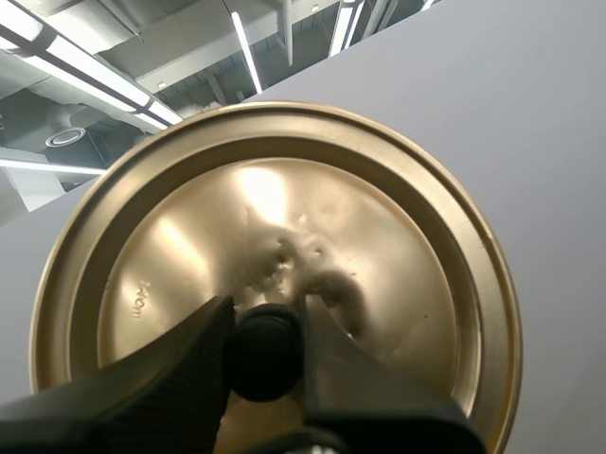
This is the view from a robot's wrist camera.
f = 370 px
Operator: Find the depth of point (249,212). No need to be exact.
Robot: 15 centimeters
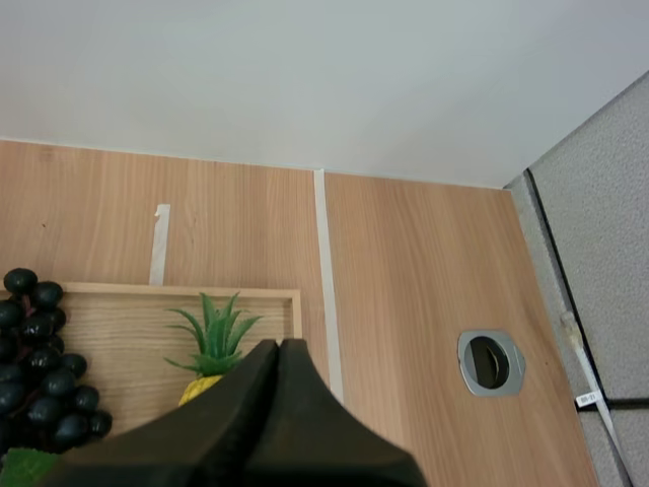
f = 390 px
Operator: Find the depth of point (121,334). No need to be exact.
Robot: 33 centimeters
